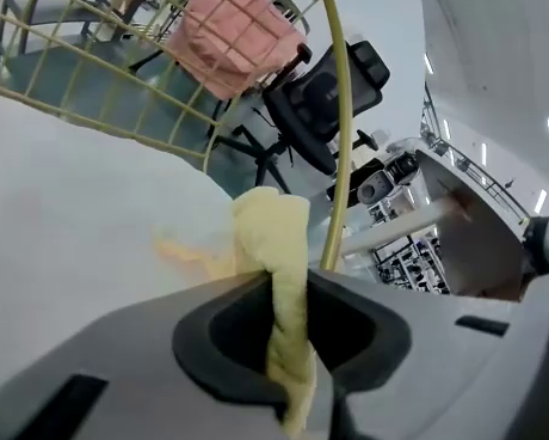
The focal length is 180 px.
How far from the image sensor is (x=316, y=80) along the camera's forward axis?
2.946ft

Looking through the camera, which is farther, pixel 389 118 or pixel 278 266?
pixel 389 118

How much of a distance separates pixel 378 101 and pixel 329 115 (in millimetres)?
401

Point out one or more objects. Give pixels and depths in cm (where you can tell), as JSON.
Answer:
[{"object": "cloth", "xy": [273, 239], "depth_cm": 10.1}, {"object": "seat", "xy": [39, 227]}]

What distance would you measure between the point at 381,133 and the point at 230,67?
11.699ft

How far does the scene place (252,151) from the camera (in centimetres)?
102.2

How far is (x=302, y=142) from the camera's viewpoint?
0.747 m

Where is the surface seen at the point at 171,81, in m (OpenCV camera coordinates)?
(-0.712, -0.869, 0.873)

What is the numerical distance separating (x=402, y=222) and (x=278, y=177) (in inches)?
36.35

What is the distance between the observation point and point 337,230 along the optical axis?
16.4 centimetres

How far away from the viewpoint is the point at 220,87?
2.510 ft

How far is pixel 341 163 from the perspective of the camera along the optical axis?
0.541 feet

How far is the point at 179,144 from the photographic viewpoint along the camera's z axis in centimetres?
78.0

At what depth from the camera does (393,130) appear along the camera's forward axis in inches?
117.36

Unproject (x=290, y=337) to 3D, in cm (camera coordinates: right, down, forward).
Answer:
(0.8, 6.9, 9.9)

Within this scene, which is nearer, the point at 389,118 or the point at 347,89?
the point at 347,89

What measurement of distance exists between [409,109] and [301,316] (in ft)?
14.160

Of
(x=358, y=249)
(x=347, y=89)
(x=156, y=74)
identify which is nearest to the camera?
(x=347, y=89)
